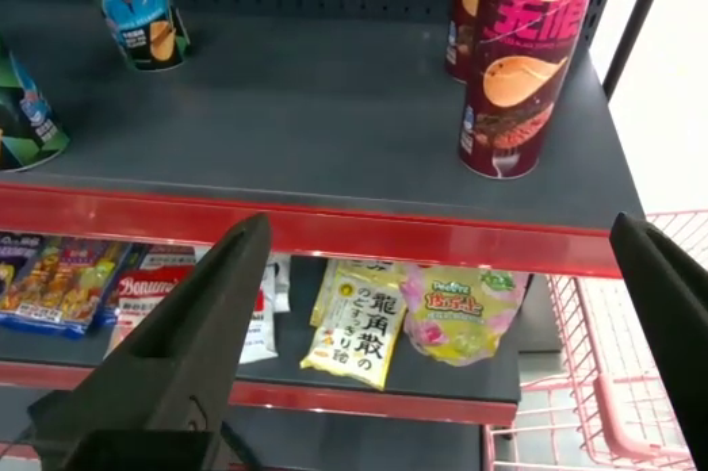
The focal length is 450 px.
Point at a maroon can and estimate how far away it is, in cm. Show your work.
Position in the image: (512, 94)
Endpoints: (467, 78), (558, 91)
Apparent span = sqrt((558 - 467)**2 + (91 - 78)**2) = 92 px
Real span ~ 6.1 cm
Depth = focal length * real span / apparent span = 450 * 6.1 / 92 = 29.8 cm
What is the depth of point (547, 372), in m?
1.183
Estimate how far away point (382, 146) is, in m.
0.372
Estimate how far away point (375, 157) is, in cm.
36.3
